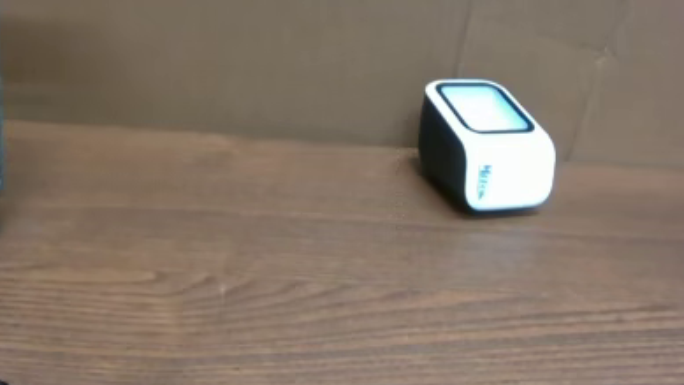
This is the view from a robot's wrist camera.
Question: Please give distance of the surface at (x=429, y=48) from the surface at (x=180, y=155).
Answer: distance from the surface at (x=429, y=48) to the surface at (x=180, y=155) is roughly 10.8 inches

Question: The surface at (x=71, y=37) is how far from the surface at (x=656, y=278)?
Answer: As the crow flies, the surface at (x=656, y=278) to the surface at (x=71, y=37) is 23.0 inches.

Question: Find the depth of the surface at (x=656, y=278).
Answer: Relative to the camera, the surface at (x=656, y=278) sits at a depth of 18.0 inches.

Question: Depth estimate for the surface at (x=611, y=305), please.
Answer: Measured from the camera, the surface at (x=611, y=305) is 16.5 inches away.

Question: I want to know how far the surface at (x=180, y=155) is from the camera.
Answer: The camera sees the surface at (x=180, y=155) at a depth of 21.8 inches.

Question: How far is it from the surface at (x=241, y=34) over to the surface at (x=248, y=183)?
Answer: A straight line from the surface at (x=241, y=34) to the surface at (x=248, y=183) would be 6.6 inches long.

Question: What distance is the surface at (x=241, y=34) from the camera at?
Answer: The surface at (x=241, y=34) sits 22.9 inches from the camera.

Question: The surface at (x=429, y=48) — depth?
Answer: Judging by eye, the surface at (x=429, y=48) is 23.5 inches from the camera.

